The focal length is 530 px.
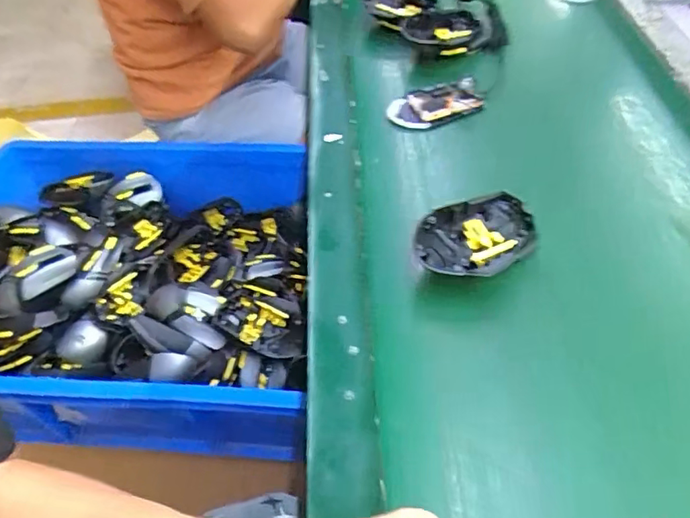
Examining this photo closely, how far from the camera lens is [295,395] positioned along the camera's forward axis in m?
0.586

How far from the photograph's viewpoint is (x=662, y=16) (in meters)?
0.705

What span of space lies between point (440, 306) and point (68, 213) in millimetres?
690

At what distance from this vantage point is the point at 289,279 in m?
0.728

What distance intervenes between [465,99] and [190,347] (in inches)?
17.38

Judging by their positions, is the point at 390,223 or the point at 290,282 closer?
the point at 390,223

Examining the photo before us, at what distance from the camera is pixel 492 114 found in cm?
61.7

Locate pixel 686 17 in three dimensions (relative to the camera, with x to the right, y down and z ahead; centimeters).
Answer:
(46.1, -32.5, 69.1)

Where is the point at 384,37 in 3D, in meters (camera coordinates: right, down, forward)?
(0.056, -0.311, 0.748)

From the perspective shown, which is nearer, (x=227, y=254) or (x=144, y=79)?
(x=227, y=254)

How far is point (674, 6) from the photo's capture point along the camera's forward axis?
28.04 inches

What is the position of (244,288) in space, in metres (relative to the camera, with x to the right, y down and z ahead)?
(-0.129, 0.039, 0.702)

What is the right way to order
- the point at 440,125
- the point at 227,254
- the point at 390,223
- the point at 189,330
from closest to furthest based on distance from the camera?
the point at 390,223 < the point at 440,125 < the point at 189,330 < the point at 227,254

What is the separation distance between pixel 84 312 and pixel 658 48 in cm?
82.0

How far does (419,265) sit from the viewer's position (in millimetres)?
446

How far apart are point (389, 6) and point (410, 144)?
0.867 ft

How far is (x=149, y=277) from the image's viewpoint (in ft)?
2.540

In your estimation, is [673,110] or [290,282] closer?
[673,110]

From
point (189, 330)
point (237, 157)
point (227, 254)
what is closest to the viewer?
point (189, 330)

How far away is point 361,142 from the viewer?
59.7cm

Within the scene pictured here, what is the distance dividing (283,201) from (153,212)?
204mm

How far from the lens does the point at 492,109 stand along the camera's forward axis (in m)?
0.616

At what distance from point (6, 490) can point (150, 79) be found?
782 mm
